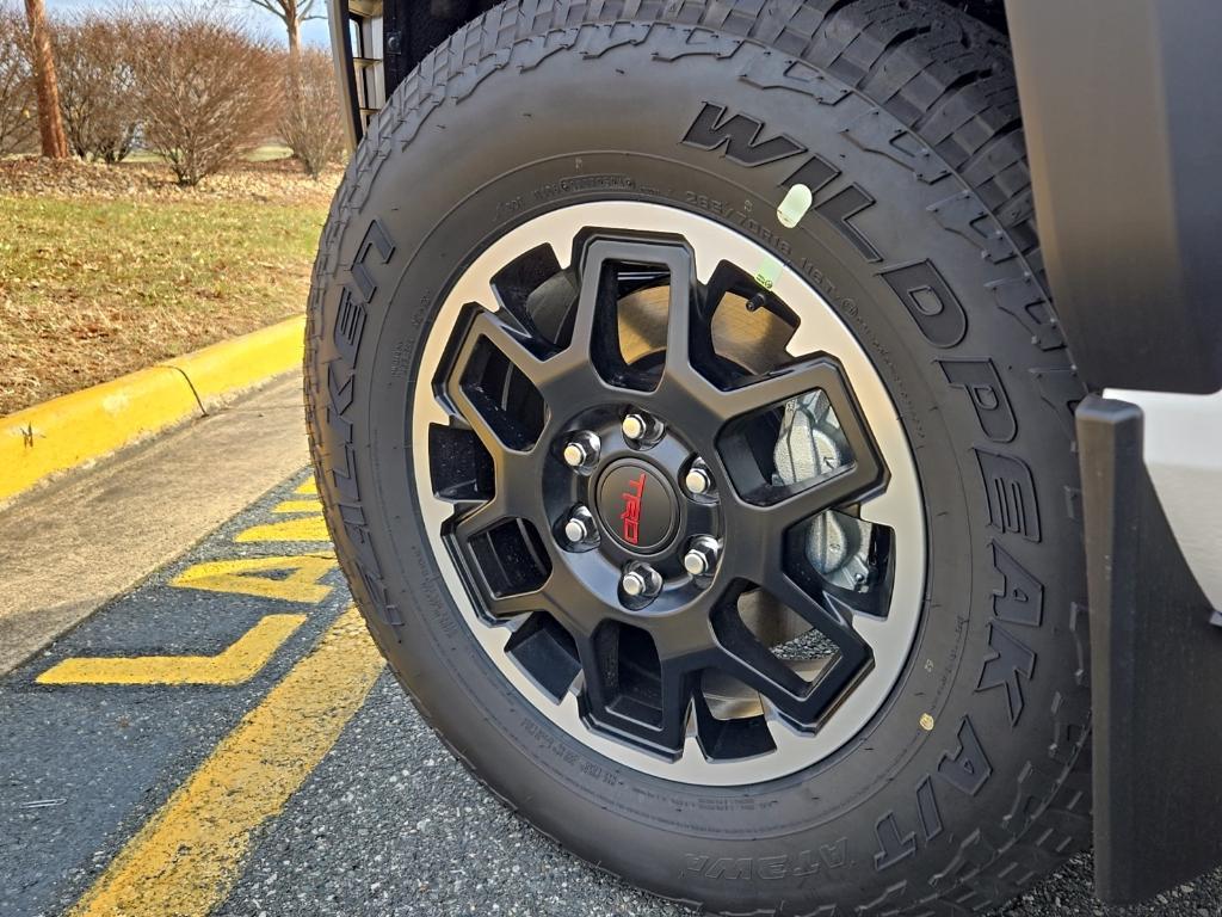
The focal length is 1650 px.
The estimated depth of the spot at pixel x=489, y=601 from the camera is 138 cm.
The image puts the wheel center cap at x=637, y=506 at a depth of 129 cm.
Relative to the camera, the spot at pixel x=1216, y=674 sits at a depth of 110 cm.
